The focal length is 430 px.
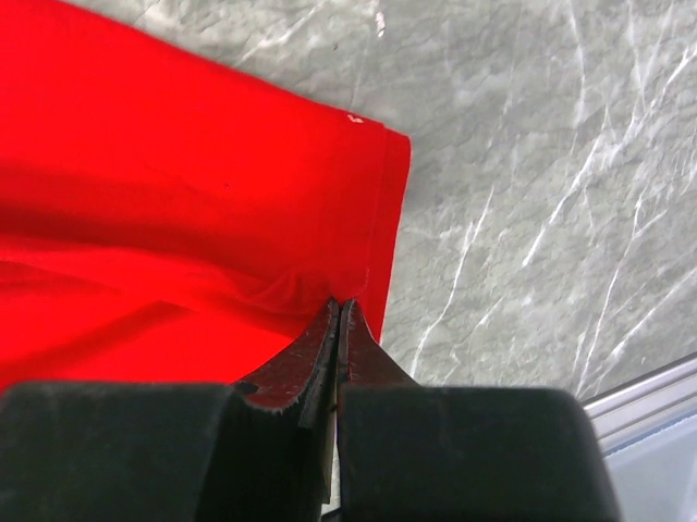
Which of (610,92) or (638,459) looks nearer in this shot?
(610,92)

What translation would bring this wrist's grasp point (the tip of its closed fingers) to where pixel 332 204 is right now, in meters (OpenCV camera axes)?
(-0.006, -0.043, 0.050)

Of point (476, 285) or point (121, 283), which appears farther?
point (476, 285)

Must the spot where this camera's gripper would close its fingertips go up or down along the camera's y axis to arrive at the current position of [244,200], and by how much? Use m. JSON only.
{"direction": "up", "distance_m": 0.044}

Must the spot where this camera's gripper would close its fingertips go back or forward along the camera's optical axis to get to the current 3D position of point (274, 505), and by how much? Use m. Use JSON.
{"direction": "back", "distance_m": 0.097}

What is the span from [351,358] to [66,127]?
5.72 inches

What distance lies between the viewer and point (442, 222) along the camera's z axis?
0.226m

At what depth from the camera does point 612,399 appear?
33.8 centimetres

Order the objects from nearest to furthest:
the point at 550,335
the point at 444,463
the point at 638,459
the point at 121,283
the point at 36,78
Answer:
1. the point at 444,463
2. the point at 36,78
3. the point at 121,283
4. the point at 550,335
5. the point at 638,459

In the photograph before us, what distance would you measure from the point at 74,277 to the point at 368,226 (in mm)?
131

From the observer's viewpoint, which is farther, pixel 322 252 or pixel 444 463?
pixel 322 252

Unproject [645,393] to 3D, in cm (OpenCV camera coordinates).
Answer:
(23.8, 11.1, 34.9)

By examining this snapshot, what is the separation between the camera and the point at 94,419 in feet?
0.106

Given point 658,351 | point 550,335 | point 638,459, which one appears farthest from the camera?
point 638,459

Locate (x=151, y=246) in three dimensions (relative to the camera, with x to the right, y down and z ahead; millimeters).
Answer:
(-89, -5, 184)

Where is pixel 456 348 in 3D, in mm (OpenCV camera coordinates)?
(62, 56, 264)

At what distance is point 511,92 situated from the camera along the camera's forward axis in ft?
0.688

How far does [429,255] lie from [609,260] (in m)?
0.133

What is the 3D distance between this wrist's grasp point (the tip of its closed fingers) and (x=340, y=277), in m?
0.060

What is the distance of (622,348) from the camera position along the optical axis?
0.317 m

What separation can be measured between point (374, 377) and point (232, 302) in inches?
5.21

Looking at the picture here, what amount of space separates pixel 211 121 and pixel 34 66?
61 mm

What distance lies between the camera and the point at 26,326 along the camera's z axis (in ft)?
0.599

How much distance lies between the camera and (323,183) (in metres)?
0.195

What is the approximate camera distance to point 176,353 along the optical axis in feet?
0.675

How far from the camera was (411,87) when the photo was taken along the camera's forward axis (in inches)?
7.62

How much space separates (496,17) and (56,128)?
19.0 centimetres
